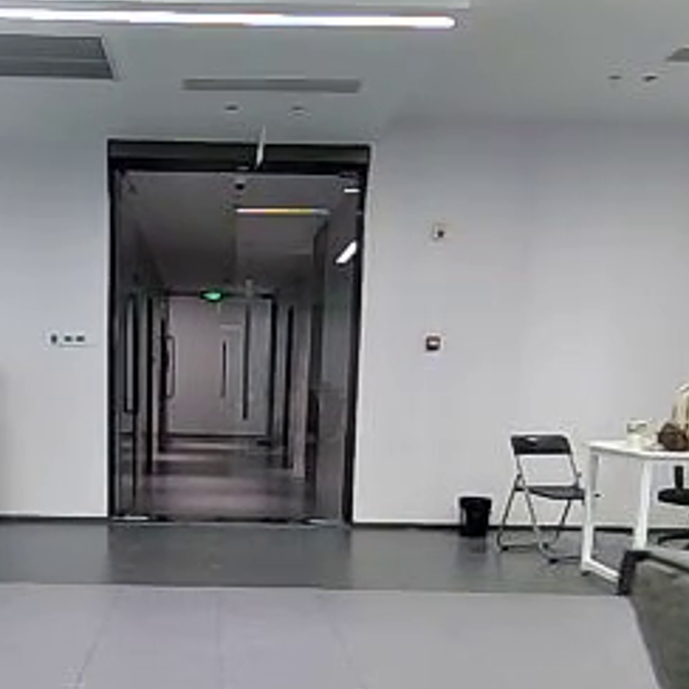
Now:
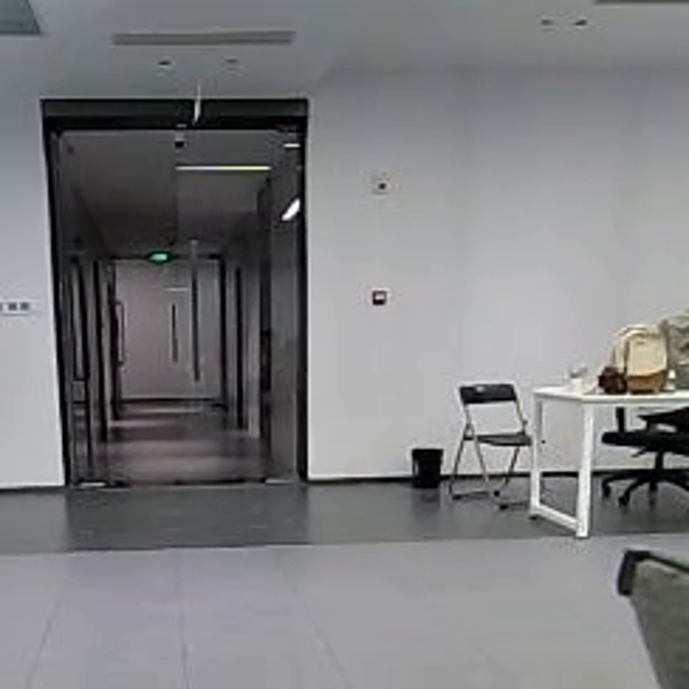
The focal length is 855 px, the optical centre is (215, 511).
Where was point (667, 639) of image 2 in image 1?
on the gripper
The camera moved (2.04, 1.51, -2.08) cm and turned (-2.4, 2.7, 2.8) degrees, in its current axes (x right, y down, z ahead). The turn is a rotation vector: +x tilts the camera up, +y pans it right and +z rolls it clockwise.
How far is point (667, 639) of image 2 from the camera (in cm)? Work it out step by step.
Same point in image 1: it moves with the camera, so can't triangulate
Estimated depth ≈ 8.8 cm
